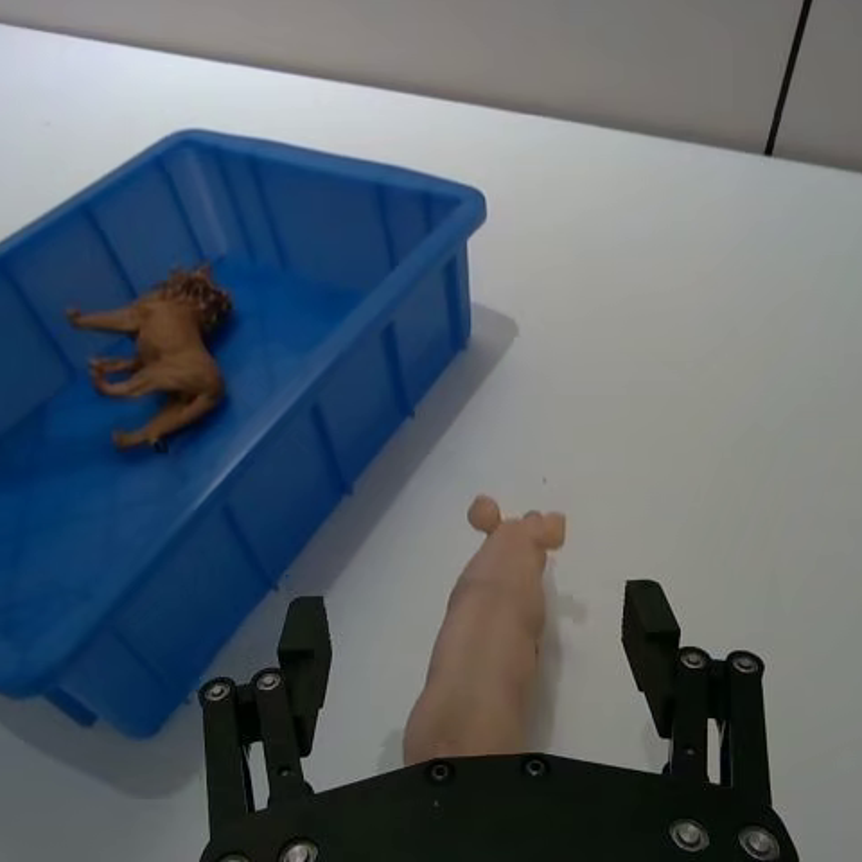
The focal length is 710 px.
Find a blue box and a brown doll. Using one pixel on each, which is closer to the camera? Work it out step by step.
Blue box: pixel (69, 570), depth ≈ 26.6 cm
Brown doll: pixel (471, 710), depth ≈ 17.4 cm
Compare the depths: 17.4 < 26.6
Answer: brown doll
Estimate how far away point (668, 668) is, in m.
0.153
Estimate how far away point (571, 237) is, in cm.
39.2
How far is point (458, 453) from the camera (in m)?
0.293
